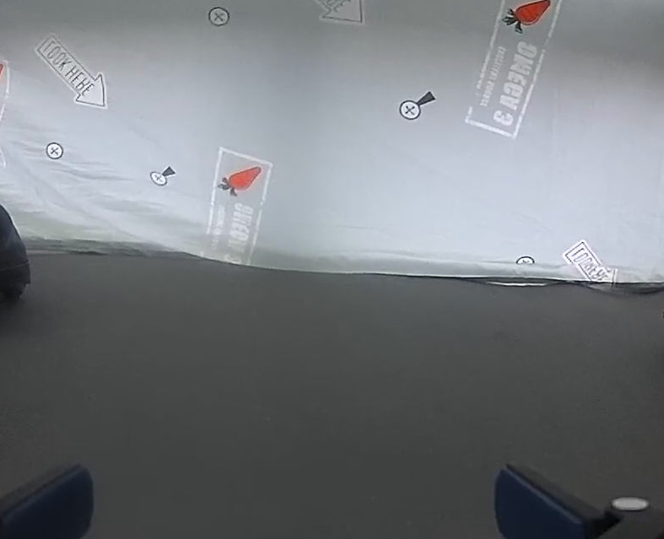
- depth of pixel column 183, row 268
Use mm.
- 1041 mm
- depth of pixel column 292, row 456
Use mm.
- 619 mm
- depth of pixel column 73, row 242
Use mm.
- 1080 mm
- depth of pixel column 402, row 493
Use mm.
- 574 mm
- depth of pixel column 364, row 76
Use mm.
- 880 mm
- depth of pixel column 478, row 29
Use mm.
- 843 mm
